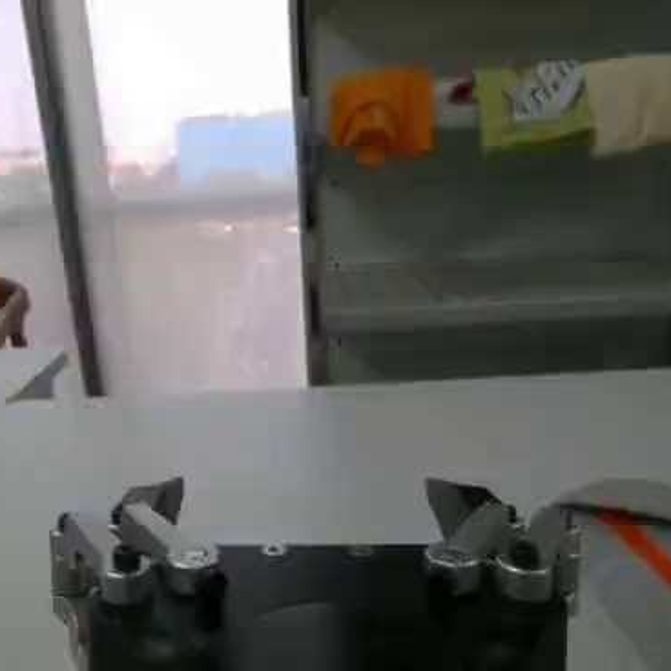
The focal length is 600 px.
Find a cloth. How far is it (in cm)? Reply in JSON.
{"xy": [383, 101], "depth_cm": 104.1}
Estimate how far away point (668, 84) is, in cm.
102.7
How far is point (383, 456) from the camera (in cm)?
48.8
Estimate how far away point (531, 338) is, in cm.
151.3
